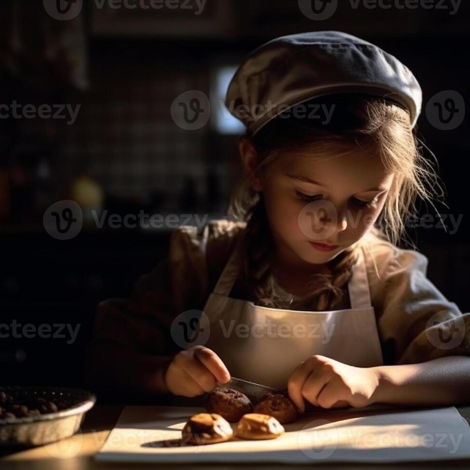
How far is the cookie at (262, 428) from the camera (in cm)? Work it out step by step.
Endpoints: (234, 429), (284, 429)
Real size ≈ 5.5 cm
Size in pixels = 284 − 234 = 50 px
Focal length ≈ 810 px
Depth = focal length × real size / size in pixels = 810 × 5.5 / 50 = 89.1 cm
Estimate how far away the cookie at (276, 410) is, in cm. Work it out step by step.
Endpoints: (259, 401), (298, 417)
Real size ≈ 5.0 cm
Size in pixels = √((298 − 259)² + (417 − 401)²) = 42 px
Depth = focal length × real size / size in pixels = 810 × 5.0 / 42 = 96.4 cm
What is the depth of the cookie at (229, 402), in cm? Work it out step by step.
Endpoints: (210, 393), (249, 412)
Real size ≈ 5.4 cm
Size in pixels = √((249 − 210)² + (412 − 393)²) = 43 px
Depth = focal length × real size / size in pixels = 810 × 5.4 / 43 = 101.7 cm
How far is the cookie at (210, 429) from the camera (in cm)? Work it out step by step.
Endpoints: (182, 430), (233, 430)
Real size ≈ 5.6 cm
Size in pixels = 233 − 182 = 51 px
Depth = focal length × real size / size in pixels = 810 × 5.6 / 51 = 88.9 cm
